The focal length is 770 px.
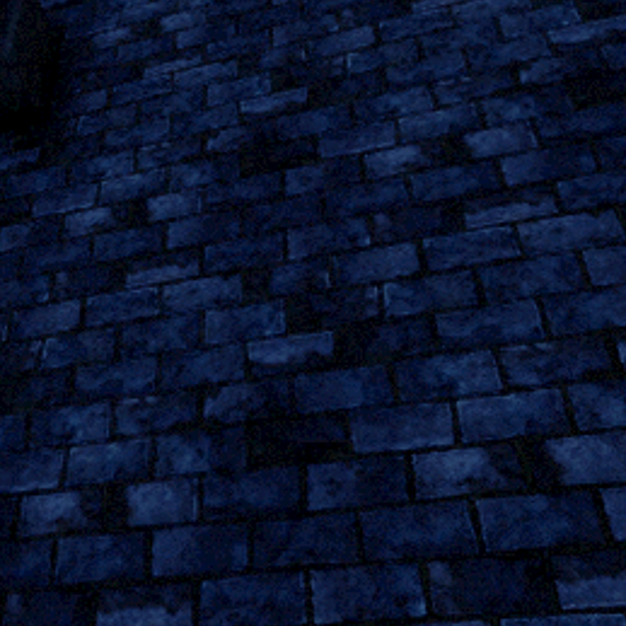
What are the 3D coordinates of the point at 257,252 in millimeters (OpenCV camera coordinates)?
(-270, -268, 3425)

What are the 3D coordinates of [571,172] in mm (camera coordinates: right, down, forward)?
(1026, -578, 3376)

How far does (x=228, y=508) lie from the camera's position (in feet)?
9.10

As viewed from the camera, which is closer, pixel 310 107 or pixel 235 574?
pixel 235 574

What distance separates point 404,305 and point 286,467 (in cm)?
81

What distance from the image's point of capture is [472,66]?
12.6 ft

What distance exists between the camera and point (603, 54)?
3.73 metres

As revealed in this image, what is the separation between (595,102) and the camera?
3.57 m

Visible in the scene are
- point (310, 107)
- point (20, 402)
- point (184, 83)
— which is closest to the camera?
point (20, 402)

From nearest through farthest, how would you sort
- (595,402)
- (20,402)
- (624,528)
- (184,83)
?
1. (624,528)
2. (595,402)
3. (20,402)
4. (184,83)

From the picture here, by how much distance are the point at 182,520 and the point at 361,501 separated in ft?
2.12

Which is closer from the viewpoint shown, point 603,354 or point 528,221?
point 603,354

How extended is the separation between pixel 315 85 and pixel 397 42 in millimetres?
477

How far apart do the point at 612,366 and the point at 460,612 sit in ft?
3.31

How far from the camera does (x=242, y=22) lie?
4.41 m

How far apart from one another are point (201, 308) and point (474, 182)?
4.21 ft

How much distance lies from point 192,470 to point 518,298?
1.39m

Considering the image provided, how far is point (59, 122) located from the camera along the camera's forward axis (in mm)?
4219

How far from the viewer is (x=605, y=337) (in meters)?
2.93

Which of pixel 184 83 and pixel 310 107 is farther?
pixel 184 83

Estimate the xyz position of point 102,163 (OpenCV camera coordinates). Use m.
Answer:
(-1.13, -0.79, 3.95)

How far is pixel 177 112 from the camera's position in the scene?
13.4 ft

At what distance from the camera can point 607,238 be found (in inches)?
125
